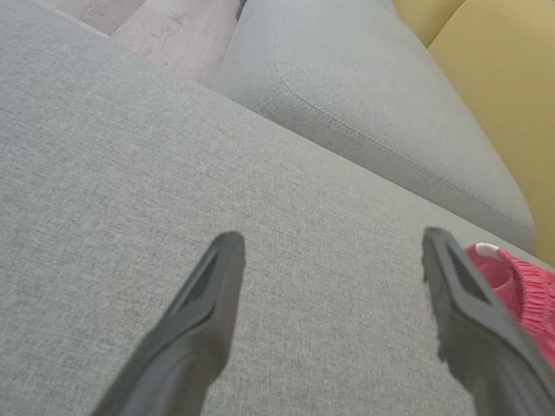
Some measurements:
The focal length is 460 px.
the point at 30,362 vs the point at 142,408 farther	The point at 30,362
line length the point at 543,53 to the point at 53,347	1176 millimetres
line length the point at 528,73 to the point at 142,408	1198 millimetres
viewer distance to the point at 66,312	187 millimetres
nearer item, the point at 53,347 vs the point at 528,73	The point at 53,347
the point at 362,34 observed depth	934 millimetres
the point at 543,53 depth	1015 millimetres
